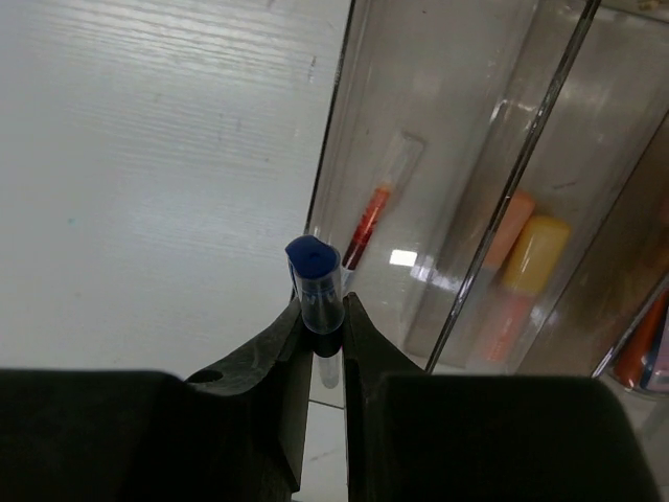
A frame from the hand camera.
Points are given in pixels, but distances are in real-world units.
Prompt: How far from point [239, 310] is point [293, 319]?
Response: 179 mm

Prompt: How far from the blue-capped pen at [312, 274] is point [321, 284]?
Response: 5 mm

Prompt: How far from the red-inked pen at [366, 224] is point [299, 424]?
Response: 145 mm

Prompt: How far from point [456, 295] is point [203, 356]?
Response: 189 mm

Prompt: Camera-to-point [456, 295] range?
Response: 253 mm

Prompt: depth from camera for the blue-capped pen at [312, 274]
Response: 103 mm

